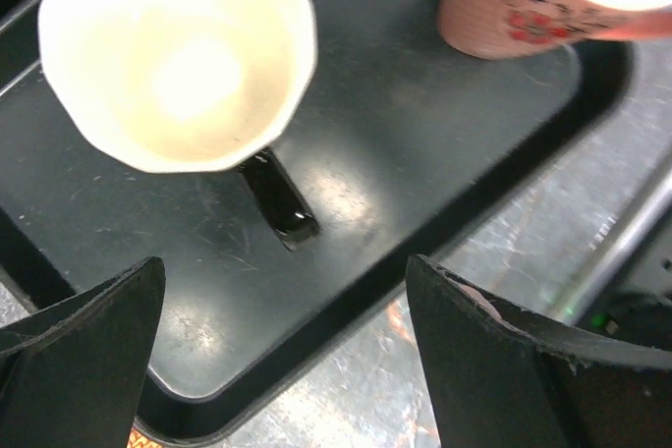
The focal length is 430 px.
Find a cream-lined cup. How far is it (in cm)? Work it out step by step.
Pixel: (136, 67)
Edges: (45, 74), (310, 74)
Apparent span = 310 - 45 = 265 px
True span ≈ 7.9 cm
Depth = focal length · true span / apparent span = 430 · 7.9 / 265 = 12.8 cm
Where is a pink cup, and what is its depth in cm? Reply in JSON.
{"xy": [509, 16], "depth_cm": 17.4}
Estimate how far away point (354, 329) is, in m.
0.227
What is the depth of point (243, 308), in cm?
24.8
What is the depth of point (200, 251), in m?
0.245
